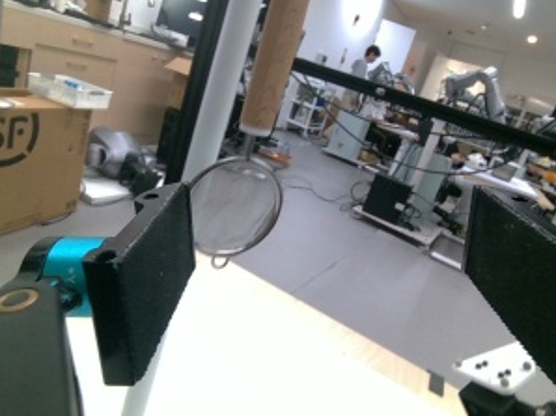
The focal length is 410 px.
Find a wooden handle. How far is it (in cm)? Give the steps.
Location: (278, 47)
Opposite edges: (259, 45), (295, 55)
Size in pixels = √((295 − 259)² + (55 − 45)²) = 37 px
True size ≈ 1.9 cm
Depth = focal length × true size / size in pixels = 410 × 1.9 / 37 = 21.1 cm
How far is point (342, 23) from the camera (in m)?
4.66
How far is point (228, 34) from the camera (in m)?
0.24
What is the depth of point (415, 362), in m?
1.67
